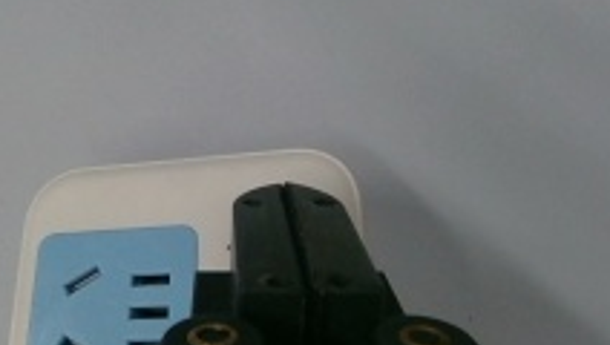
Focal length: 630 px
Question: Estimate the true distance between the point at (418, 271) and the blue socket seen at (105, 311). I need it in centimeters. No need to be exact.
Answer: 7 centimeters

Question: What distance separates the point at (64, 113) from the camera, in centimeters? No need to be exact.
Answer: 17 centimeters

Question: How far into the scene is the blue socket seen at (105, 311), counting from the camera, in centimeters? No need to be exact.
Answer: 12 centimeters

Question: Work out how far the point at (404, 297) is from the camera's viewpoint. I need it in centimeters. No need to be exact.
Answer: 14 centimeters

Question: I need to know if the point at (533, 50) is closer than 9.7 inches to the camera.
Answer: Yes

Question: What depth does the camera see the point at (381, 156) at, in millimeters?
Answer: 154 millimeters

